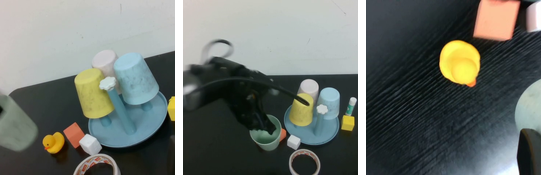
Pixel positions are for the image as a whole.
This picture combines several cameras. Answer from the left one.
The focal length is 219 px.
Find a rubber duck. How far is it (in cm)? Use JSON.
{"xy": [53, 143], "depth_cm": 46.4}
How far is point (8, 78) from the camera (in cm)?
84.1
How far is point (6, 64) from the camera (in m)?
0.790
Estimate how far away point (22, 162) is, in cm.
50.5
